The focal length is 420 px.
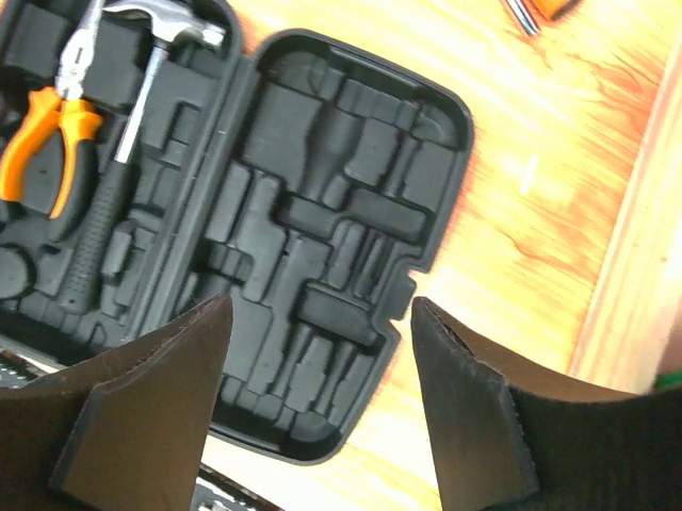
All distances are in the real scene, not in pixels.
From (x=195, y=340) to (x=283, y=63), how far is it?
8.27 inches

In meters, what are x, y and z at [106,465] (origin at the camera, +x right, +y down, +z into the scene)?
(-0.039, 0.036, 0.070)

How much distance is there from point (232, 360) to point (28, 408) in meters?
0.233

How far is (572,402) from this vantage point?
0.049m

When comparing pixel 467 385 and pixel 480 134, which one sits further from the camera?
pixel 480 134

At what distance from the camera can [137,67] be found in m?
0.256

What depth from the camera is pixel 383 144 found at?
0.253 m

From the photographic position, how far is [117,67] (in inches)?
10.01

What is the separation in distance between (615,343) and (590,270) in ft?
0.171

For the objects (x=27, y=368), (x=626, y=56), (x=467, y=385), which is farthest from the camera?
(x=27, y=368)

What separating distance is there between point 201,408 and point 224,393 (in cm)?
18.2

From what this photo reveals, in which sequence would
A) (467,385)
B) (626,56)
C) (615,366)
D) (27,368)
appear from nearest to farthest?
(467,385) < (615,366) < (626,56) < (27,368)

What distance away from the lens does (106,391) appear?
70 mm

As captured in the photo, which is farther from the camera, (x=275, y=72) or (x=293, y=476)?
(x=293, y=476)

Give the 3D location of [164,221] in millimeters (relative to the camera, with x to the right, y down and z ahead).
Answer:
(-107, -19, 255)

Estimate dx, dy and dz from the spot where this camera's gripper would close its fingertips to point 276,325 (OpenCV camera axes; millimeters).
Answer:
(-33, 27, 116)

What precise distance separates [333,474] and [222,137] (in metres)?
0.244

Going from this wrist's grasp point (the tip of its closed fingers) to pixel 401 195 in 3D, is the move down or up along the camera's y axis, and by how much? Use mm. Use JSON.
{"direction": "up", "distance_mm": 55}

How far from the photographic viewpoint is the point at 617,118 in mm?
270

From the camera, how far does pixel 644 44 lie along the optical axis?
10.47 inches

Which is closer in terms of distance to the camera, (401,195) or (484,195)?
(401,195)

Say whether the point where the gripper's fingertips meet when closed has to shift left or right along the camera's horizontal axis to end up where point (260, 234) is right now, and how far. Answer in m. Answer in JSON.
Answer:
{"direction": "left", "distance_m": 0.042}

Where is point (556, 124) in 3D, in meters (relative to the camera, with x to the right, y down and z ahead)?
(0.145, -0.085, 0.272)

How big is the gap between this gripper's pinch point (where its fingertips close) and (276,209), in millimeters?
129

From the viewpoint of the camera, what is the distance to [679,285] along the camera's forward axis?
225mm

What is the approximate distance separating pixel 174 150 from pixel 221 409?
0.174 metres

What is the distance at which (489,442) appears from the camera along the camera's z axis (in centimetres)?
7.5
